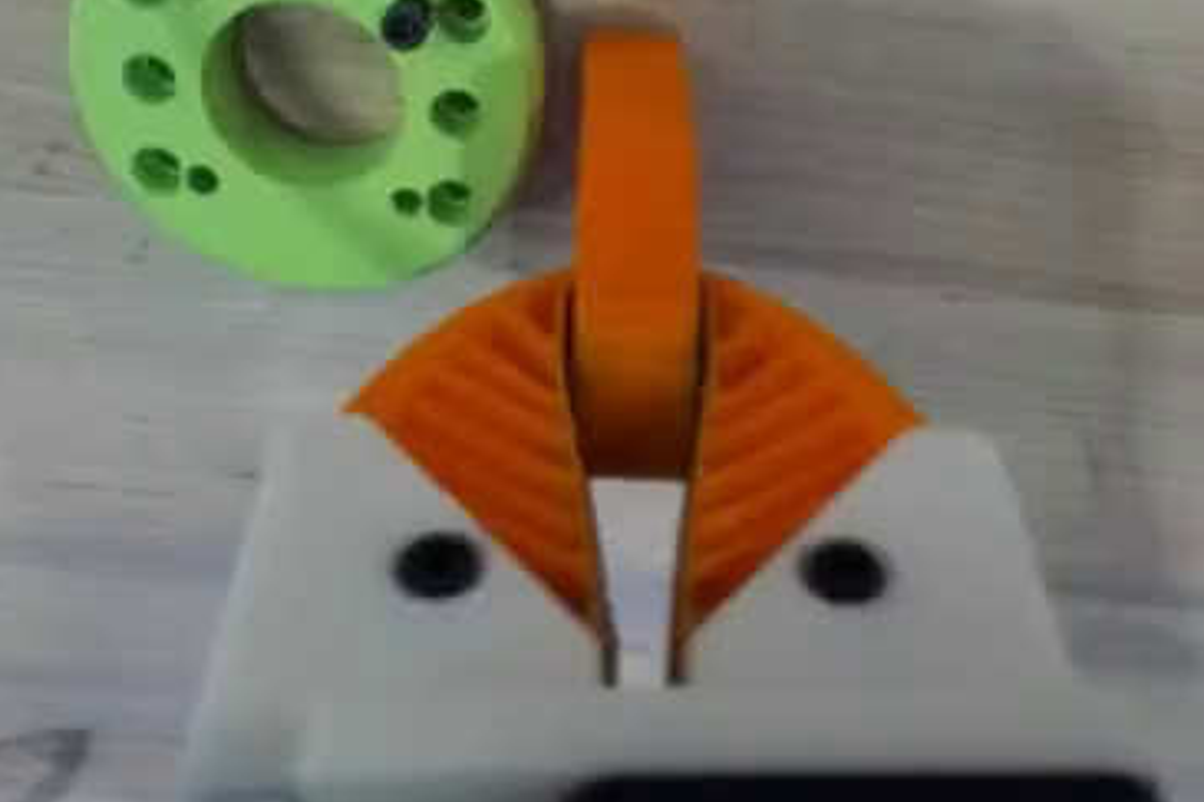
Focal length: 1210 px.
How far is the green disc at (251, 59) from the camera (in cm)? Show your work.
Actual size ≈ 8.8 cm
Edge pixels: (70, 59), (542, 59)
Apparent size = 542 - 70 = 472 px
Distance from the camera = focal length · actual size / apparent size = 1210 · 8.8 / 472 = 22.6 cm
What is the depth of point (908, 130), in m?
0.249
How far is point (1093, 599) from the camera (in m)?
0.313
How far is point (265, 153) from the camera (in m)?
0.239
